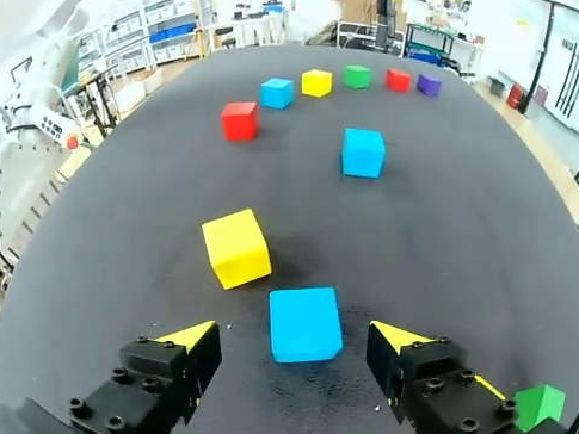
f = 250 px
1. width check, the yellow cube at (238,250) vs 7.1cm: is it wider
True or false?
False.
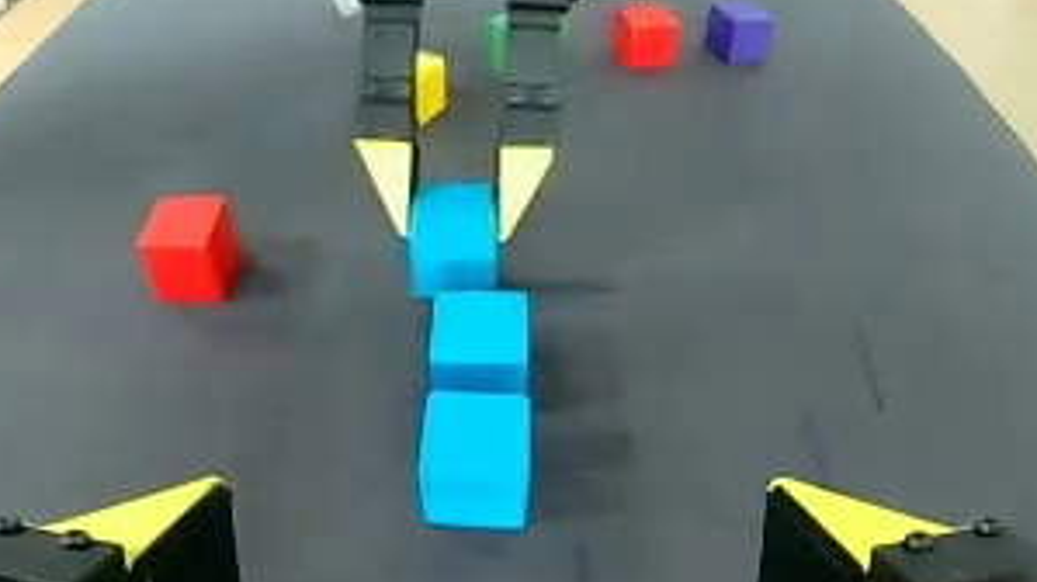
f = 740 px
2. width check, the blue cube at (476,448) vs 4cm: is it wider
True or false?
False.
